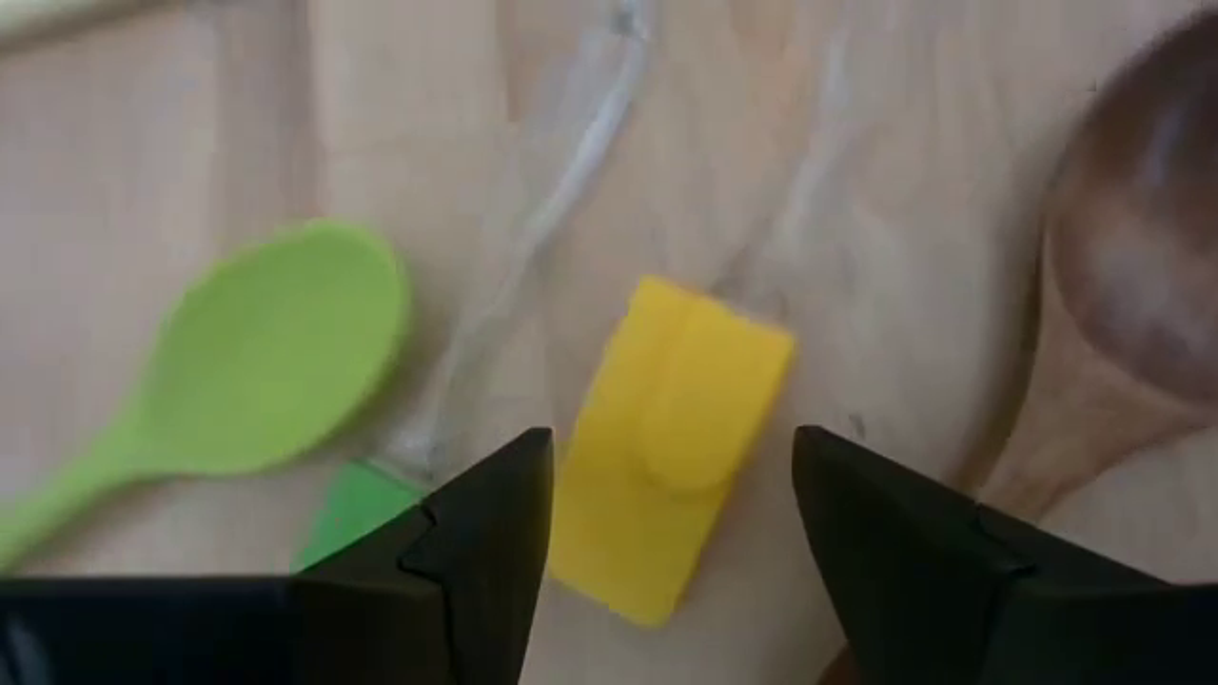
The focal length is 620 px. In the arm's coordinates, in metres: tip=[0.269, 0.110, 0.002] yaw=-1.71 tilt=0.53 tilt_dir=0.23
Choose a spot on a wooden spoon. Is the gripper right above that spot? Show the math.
Wooden spoon: at (1123, 326)
Going straight down, the gripper lands at: (676, 450)
Error right in the image: about 0.071 m
Error up in the image: about 0.020 m
Image right, in the arm's axes = (cos(yaw), sin(yaw)) = (cos(-1.71), sin(-1.71)) = (-0.139, -0.990)
Image up, in the arm's axes = (-sin(yaw), cos(yaw)) = (0.990, -0.139)
Move = error right * image right + error up * image up = 0.071 * (-0.139, -0.990) + 0.020 * (0.990, -0.139) = (0.010, -0.073) m
Goal = tip + move = (0.269, 0.110) + (0.010, -0.073) = (0.279, 0.037) m
Length of the move = sqrt(0.010^2 + (-0.073)^2) = 0.074 m
Lined up (within 0.02 m)? 0.074 >= 0.02, so no
